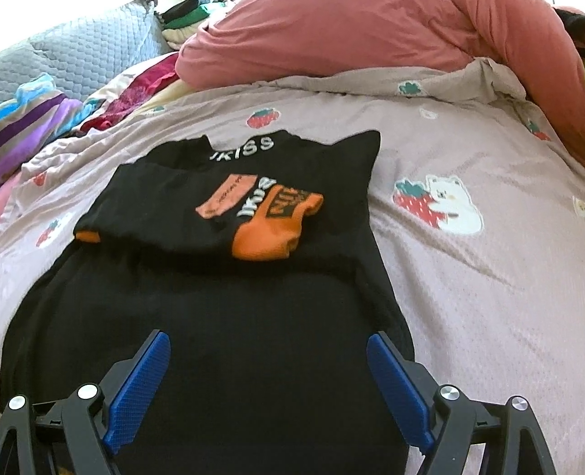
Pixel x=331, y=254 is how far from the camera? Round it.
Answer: 21 centimeters
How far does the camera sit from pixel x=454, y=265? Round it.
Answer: 20 centimeters
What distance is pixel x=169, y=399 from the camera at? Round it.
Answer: 15 centimeters
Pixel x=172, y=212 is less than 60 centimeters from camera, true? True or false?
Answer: True
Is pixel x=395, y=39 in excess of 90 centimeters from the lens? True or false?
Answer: False
